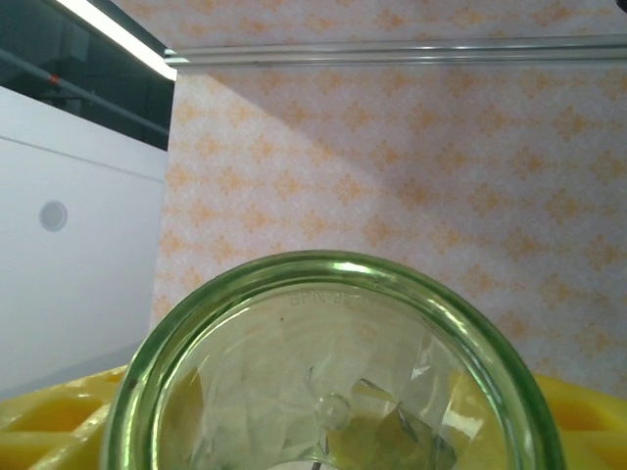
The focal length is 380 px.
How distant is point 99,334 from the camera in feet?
6.48

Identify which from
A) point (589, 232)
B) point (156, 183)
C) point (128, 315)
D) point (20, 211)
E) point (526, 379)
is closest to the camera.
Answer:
point (526, 379)

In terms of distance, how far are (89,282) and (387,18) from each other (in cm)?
190.7

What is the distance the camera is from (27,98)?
1619mm

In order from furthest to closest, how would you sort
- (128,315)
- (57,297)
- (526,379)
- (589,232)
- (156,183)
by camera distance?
1. (156,183)
2. (128,315)
3. (57,297)
4. (589,232)
5. (526,379)

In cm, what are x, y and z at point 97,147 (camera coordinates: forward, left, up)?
(197.9, 114.6, 44.0)

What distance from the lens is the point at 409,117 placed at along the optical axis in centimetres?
70.6

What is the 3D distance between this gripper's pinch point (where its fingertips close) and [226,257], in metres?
0.72

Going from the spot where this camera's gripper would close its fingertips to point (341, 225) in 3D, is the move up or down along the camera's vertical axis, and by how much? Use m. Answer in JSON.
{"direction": "up", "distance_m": 0.047}

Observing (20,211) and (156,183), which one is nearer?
(20,211)

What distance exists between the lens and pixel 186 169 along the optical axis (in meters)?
0.81

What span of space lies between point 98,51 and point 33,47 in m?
0.43

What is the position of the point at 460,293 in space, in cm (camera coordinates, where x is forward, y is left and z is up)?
(67.2, -25.2, -10.8)

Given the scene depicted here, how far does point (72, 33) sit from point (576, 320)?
2.69 meters

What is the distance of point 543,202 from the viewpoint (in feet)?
2.12

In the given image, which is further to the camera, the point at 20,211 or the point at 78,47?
the point at 78,47

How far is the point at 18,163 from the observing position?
157.5cm

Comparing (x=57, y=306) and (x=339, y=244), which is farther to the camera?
(x=57, y=306)

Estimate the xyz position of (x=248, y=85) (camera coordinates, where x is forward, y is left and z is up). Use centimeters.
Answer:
(78.6, 14.2, 30.1)

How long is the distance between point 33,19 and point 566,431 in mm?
2635

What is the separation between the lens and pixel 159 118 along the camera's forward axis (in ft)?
8.87

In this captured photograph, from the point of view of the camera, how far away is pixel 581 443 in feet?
0.19

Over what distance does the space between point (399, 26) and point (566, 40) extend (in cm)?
27.3

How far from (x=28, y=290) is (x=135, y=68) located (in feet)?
5.27

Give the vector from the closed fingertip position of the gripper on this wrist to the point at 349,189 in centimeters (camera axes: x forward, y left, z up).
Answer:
(63.5, -6.0, 11.6)

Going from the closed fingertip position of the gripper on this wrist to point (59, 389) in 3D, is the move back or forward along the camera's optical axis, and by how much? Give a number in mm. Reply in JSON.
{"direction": "back", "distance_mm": 20}

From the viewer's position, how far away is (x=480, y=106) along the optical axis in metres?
0.68
